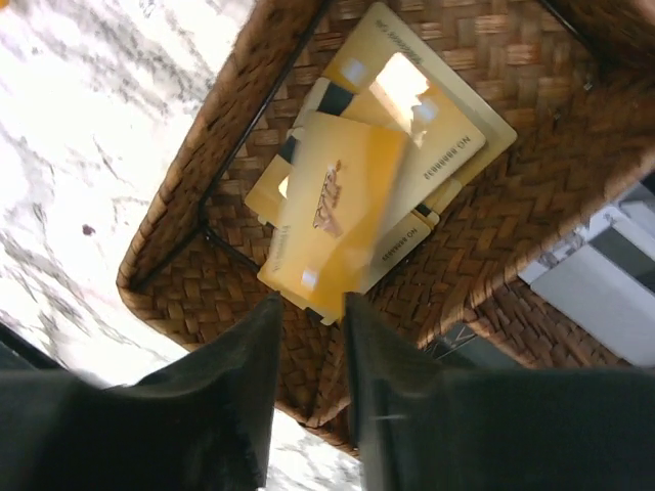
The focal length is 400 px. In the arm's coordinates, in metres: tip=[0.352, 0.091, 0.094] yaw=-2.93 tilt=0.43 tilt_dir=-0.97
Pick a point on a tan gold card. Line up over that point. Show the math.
Tan gold card: pixel (346, 161)
Spot straight below the gripper: (339, 233)
Error right in the image ≈ 0.004 m
Error up in the image ≈ 0.036 m
Image right, in the arm's axes = (cos(yaw), sin(yaw)) = (cos(-2.93), sin(-2.93)) = (-0.978, -0.210)
Image up, in the arm's axes = (-sin(yaw), cos(yaw)) = (0.210, -0.978)
Move = error right × image right + error up × image up = 0.004 × (-0.978, -0.210) + 0.036 × (0.210, -0.978) = (0.004, -0.036) m
New position = tip + move = (0.352, 0.091) + (0.004, -0.036) = (0.356, 0.055) m
Length of the move = √(0.004² + (-0.036)²) = 0.036 m
Lined up to begin with (within 0.02 m)? 0.036 ≥ 0.02, so no
